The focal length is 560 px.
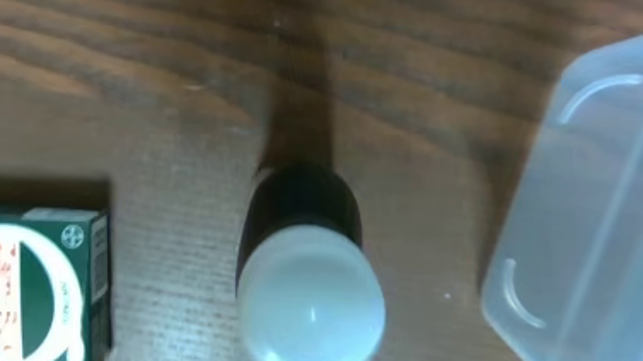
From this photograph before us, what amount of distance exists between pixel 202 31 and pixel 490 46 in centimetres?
10.6

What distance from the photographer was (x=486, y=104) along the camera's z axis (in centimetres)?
22.1

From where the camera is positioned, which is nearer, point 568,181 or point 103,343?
point 103,343

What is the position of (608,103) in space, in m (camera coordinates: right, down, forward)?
(0.104, -0.028, 0.224)

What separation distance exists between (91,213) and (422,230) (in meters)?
0.13

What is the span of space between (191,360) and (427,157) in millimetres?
124

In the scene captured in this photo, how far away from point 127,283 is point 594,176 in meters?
0.18

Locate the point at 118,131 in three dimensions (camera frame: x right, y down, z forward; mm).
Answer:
(-79, -19, 207)

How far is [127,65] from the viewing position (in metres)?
0.20

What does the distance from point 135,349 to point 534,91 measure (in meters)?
0.18

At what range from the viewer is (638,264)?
23.2 centimetres

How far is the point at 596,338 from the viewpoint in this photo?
0.767 ft

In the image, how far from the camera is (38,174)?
205 millimetres

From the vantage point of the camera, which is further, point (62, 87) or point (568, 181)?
point (568, 181)

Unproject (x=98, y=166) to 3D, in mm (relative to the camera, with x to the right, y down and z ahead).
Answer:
(-87, -6, 207)

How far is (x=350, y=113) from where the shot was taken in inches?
8.49

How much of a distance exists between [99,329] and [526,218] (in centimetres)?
17.0

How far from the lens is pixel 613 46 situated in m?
0.22

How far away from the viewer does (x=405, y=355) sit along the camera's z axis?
0.23 m

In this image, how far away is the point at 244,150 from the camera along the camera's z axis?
0.698 ft
